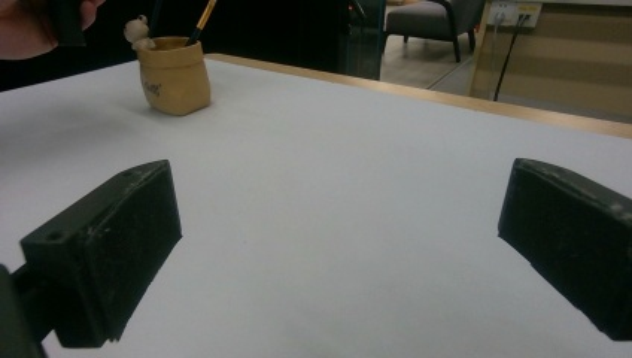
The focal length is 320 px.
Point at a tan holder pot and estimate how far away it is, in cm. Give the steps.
Position in the image: (175, 76)
Edges: (142, 81), (206, 71)
Size in the image = sqrt((206 - 142)^2 + (81 - 71)^2) = 65 px
Physical size ≈ 7.4 cm
Distance = focal length * physical size / size in the image = 320 * 7.4 / 65 = 36.4 cm
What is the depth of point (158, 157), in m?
0.310
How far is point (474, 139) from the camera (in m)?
0.322
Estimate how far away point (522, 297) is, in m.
0.172
